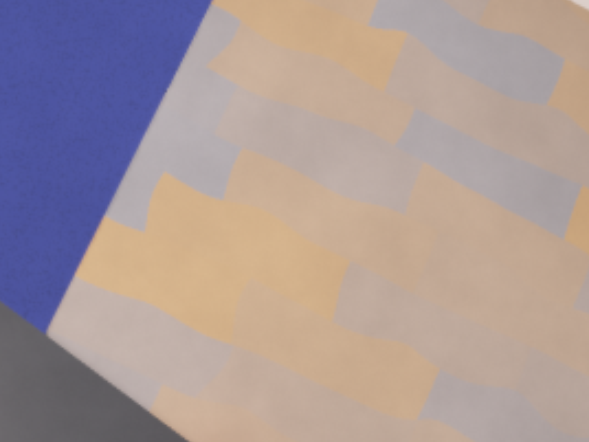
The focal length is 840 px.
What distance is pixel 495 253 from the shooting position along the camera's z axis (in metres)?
0.489

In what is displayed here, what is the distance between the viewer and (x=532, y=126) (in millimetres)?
515

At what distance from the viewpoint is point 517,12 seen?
0.534 meters

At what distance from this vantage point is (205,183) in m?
0.471

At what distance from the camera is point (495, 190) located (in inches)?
19.66

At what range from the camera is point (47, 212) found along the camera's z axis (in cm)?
134.9
